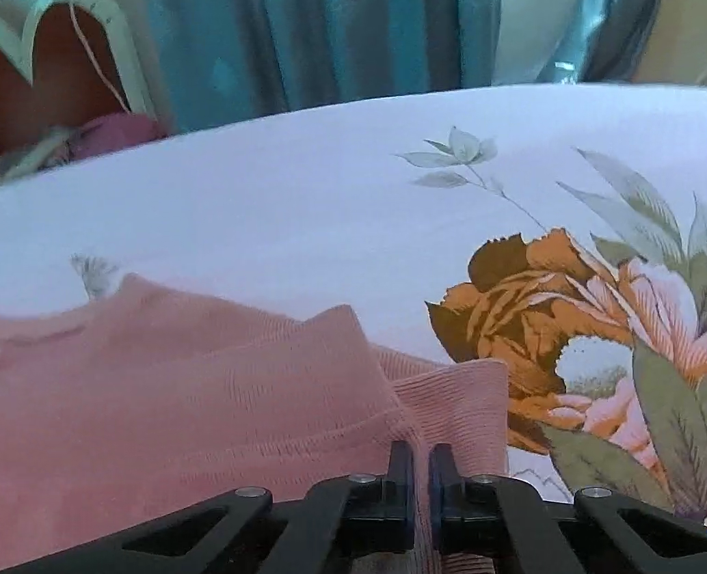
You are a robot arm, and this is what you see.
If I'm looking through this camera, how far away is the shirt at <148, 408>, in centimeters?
17.1 centimeters
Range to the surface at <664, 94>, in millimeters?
325 millimeters
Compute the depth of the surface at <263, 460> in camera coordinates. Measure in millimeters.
145 millimeters
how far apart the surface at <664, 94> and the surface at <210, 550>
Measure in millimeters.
416 millimeters
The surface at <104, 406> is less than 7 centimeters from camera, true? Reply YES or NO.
NO
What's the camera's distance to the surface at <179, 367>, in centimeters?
20.0 centimeters
